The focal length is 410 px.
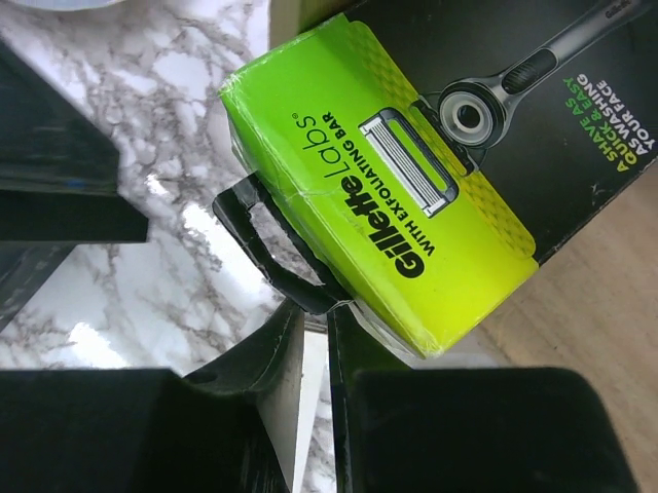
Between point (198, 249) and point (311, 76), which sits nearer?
point (311, 76)

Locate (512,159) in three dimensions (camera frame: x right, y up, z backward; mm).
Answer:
(54, 26, -119)

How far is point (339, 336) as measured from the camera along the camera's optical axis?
10.0 cm

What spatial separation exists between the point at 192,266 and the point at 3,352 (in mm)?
166

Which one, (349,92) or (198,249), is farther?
(198,249)

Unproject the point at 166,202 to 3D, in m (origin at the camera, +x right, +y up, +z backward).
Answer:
(-0.151, 0.042, -0.367)

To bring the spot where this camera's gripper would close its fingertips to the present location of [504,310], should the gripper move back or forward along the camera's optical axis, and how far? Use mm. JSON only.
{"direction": "forward", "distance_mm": 22}

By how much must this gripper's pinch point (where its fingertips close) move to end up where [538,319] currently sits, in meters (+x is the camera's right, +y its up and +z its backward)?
(0.095, -0.011, -0.024)

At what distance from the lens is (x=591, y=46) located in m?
0.124

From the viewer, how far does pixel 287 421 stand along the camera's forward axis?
0.310 feet

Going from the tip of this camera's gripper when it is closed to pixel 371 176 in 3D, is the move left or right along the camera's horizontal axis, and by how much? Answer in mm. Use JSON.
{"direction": "right", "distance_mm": 17}

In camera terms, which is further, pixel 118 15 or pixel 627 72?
pixel 118 15

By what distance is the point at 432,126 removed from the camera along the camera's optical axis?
0.118m

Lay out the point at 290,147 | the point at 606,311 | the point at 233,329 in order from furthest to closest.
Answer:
the point at 233,329 > the point at 606,311 > the point at 290,147

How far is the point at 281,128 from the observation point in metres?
0.112

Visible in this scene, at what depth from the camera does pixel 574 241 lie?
18.2 cm

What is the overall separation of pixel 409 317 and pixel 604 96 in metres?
0.093

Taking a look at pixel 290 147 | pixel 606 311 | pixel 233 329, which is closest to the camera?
pixel 290 147

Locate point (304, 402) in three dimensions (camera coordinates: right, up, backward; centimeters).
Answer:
(-2.2, -12.5, -32.8)

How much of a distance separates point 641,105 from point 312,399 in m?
0.289

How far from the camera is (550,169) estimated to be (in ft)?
0.394

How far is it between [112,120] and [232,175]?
120mm

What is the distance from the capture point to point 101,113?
0.369 metres

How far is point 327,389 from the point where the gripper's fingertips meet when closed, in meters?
0.241

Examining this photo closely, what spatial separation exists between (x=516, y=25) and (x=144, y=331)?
345 millimetres

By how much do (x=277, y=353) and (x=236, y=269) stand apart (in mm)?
288

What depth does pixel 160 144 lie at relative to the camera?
37.3 centimetres
